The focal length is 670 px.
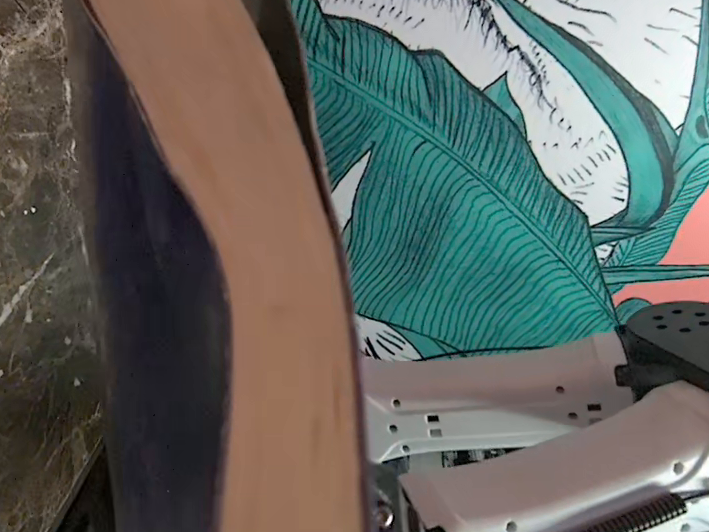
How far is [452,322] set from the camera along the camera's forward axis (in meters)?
0.868

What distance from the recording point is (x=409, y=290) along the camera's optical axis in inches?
33.52

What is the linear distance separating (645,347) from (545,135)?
350 mm

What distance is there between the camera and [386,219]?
0.809 metres

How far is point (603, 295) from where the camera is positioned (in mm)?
829

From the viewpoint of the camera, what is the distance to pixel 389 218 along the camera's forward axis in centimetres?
80.9

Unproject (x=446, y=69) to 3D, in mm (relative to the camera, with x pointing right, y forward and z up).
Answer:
(92, 725, 196)

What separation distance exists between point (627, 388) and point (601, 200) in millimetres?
370

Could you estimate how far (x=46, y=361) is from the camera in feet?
1.312

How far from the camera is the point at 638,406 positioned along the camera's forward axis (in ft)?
1.327

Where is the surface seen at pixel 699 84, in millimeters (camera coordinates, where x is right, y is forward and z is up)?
(335, 706, 169)

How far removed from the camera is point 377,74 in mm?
732

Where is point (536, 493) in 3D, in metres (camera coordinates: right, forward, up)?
(0.088, 0.354, -0.106)

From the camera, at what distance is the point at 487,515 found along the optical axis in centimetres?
34.2
